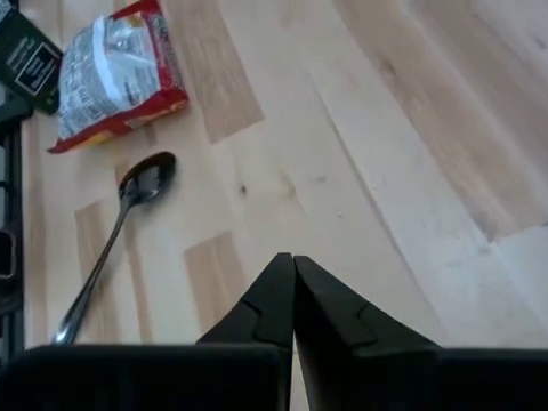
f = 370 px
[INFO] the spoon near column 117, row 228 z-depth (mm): 272
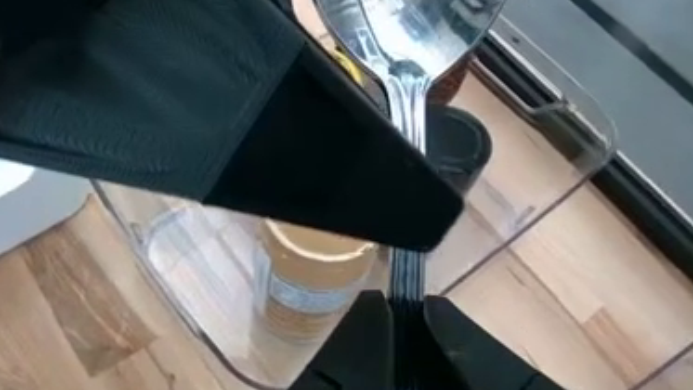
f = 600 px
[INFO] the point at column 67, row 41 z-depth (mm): 82
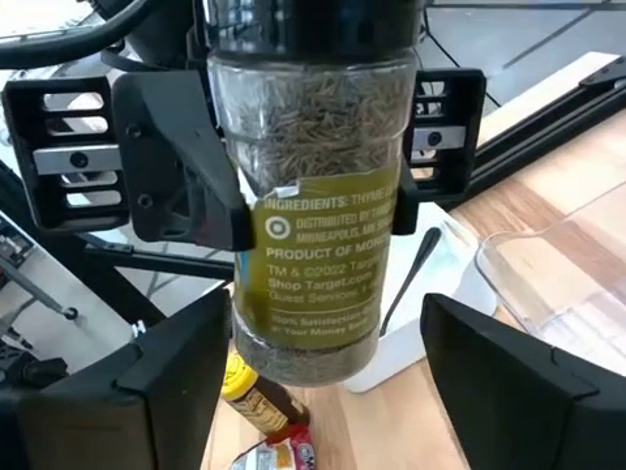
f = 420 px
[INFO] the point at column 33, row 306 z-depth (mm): 3723
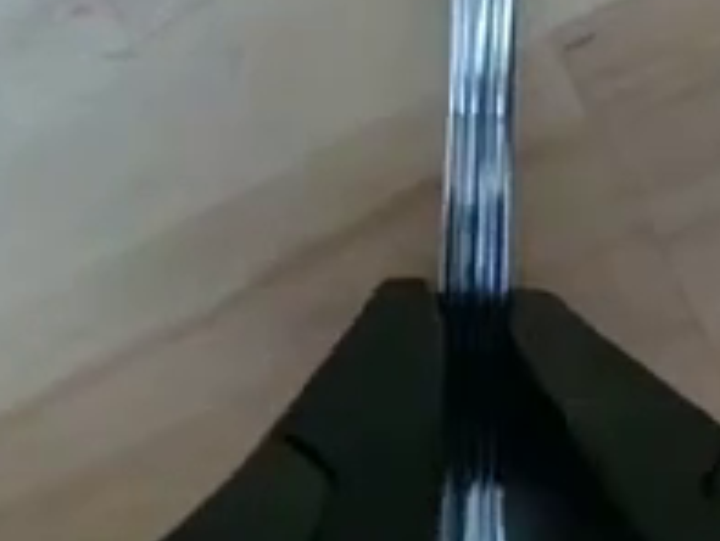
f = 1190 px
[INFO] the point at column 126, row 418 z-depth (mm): 114
